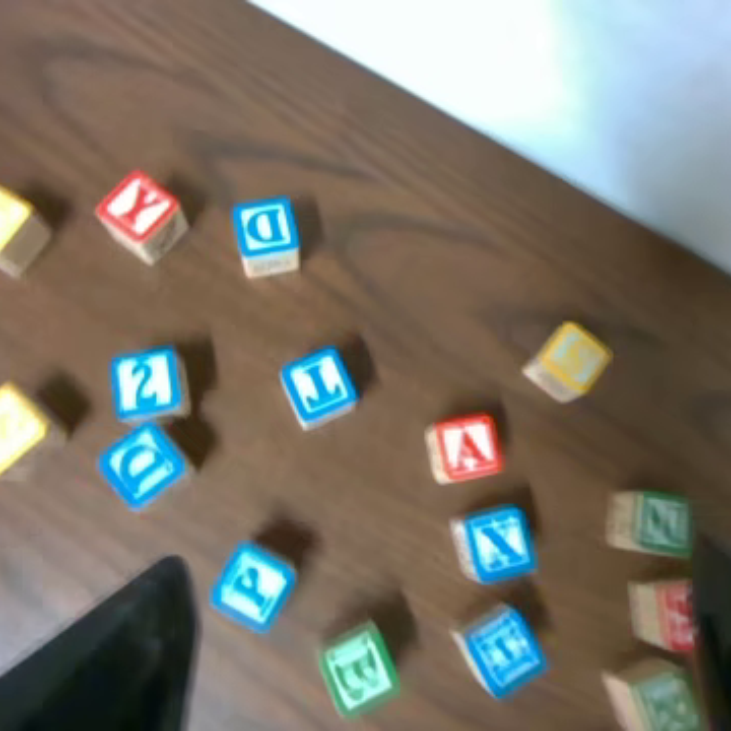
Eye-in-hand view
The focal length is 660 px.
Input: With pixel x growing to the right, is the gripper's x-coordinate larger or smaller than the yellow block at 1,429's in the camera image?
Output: larger
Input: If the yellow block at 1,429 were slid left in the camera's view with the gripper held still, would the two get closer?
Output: no
